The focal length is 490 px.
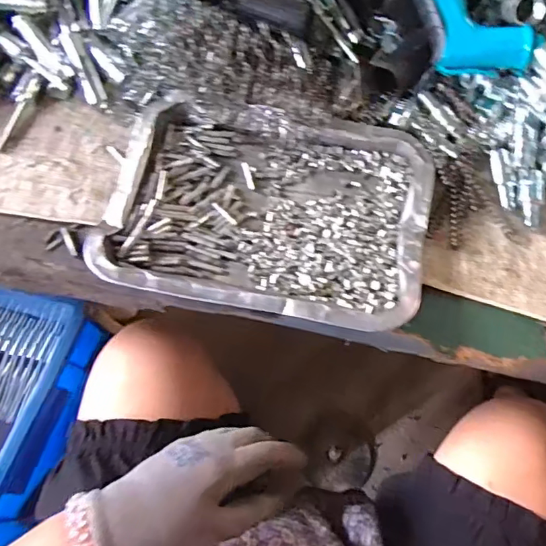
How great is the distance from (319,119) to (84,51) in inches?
9.40

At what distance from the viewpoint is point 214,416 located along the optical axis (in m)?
0.525

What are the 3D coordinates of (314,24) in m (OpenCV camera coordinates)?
(0.041, -0.243, 0.469)

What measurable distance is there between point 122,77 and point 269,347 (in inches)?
22.74

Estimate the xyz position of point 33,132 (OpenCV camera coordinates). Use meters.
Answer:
(-0.219, -0.131, 0.473)

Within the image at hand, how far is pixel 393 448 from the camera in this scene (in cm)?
91.1

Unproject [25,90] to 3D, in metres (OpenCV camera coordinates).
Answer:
(-0.230, -0.172, 0.480)

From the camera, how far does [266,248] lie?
0.407m

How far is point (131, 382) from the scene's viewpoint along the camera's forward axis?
1.651 feet

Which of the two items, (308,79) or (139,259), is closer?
(139,259)

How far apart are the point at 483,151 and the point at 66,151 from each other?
37.2 cm

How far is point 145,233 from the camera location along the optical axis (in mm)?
405

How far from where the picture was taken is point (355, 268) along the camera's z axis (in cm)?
38.7

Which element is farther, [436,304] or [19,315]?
[19,315]

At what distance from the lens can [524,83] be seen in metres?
0.392

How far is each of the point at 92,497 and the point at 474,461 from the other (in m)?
0.320

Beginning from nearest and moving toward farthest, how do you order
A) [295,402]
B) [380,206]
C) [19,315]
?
[380,206]
[19,315]
[295,402]

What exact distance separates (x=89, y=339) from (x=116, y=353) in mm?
107

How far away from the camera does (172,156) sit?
43.0 cm

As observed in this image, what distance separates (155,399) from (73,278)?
145 mm

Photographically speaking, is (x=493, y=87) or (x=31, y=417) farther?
(x=31, y=417)

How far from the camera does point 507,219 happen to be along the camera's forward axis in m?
0.400

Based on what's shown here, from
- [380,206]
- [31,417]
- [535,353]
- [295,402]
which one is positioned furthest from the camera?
[295,402]
